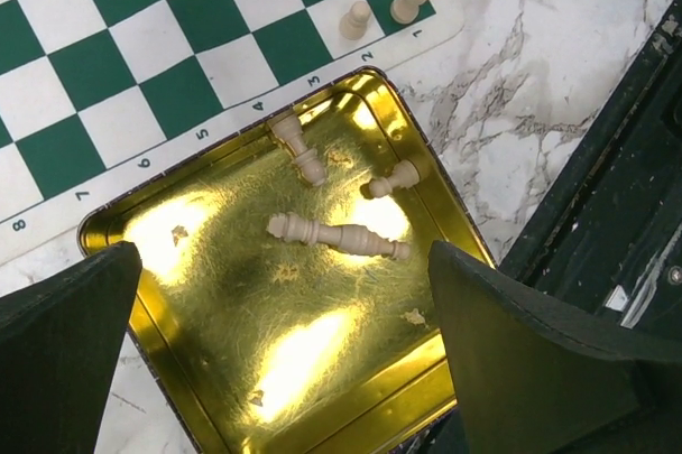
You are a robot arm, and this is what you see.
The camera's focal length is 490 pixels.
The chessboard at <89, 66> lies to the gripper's left.
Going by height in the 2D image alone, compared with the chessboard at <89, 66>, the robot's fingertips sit lower.
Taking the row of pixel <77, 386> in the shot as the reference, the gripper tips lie above it.
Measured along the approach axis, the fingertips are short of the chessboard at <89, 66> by 15cm.
